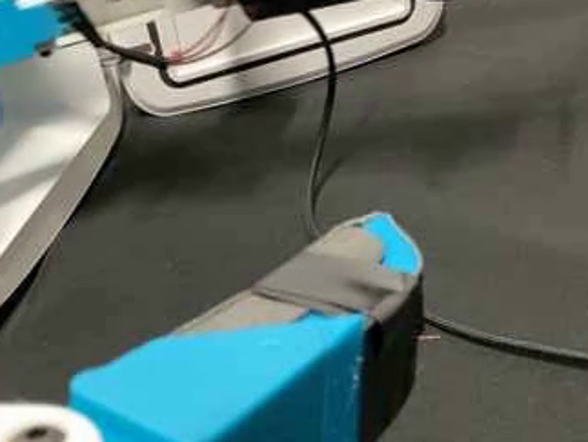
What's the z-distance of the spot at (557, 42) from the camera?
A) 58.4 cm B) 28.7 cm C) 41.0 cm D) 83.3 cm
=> A
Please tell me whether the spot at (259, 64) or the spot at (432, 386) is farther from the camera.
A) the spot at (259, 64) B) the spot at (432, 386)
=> A
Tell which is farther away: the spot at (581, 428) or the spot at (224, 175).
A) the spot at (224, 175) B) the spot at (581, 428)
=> A
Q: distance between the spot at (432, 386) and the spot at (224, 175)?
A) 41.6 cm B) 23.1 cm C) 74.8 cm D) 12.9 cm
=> B
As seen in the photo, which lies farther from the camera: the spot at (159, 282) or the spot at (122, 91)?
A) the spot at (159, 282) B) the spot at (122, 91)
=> B
